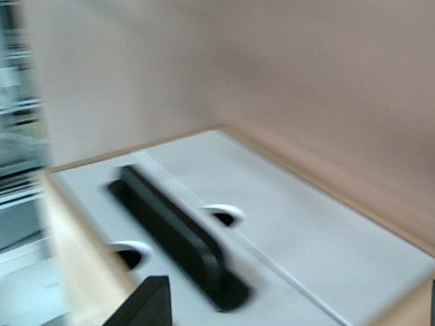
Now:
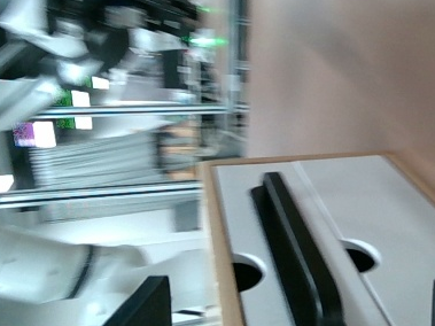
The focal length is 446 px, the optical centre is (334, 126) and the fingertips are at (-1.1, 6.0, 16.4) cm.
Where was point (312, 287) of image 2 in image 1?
[199, 246]
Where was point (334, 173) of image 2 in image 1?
[179, 154]
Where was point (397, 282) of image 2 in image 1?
[261, 227]
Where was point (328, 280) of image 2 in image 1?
[209, 238]
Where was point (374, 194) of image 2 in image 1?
[221, 164]
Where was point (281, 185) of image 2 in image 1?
[138, 175]
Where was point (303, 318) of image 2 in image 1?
[196, 272]
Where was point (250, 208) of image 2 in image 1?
[114, 202]
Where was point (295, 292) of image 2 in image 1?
[182, 255]
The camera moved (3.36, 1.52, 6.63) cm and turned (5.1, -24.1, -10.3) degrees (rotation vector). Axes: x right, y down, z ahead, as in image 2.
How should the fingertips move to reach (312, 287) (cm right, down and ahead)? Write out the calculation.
In image 1: (199, 246)
Lens distortion: small
Corrected for the turn = (199, 246) rotated by (-5.1, 24.1, 10.3) degrees = (367, 274)
Parallax in x = 367 - 312 = 55 px
Pixels from centre = 367 - 334 = 33 px
Depth = (focal length × move right - pixels from centre × move ahead) / parallax = (446 × 3.36 - 33 × 6.63) / 55 = (1498.56 - 218.79) / 55 = 1279.77 / 55 = 23.3 cm
Right of the camera = (x - centre x) × depth / focal length = (312 - 334) × 23.3 / 446 = -1.1 cm
Down from the camera = (y - centre y) × depth / focal length = (287 - 126) × 23.3 / 446 = 8.4 cm
From the fingertips = (right, down, depth) - fingertips = (-1.1, 8.4, 23.3) - (-1.1, 6.0, 16.4) = (0.0, 2.4, 6.9) cm
Would closing now pinch that exact spot? no
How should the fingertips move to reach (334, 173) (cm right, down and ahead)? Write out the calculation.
In image 1: (179, 154)
Lens distortion: small
Corrected for the turn = (179, 154) rotated by (-5.1, 24.1, 10.3) degrees = (365, 181)
Parallax in x = 365 - 334 = 31 px
Pixels from centre = 365 - 334 = 31 px
Depth = (focal length × move right - pixels from centre × move ahead) / parallax = (446 × 3.36 - 31 × 6.63) / 31 = (1498.56 - 205.53) / 31 = 1293.03 / 31 = 41.7 cm
Right of the camera = (x - centre x) × depth / focal length = (334 - 334) × 41.7 / 446 = 0.0 cm
Down from the camera = (y - centre y) × depth / focal length = (173 - 126) × 41.7 / 446 = 4.4 cm
From the fingertips = (right, down, depth) - fingertips = (0.0, 4.4, 41.7) - (-1.1, 6.0, 16.4) = (1.1, -1.6, 25.3) cm
Would closing now pinch that exact spot? no
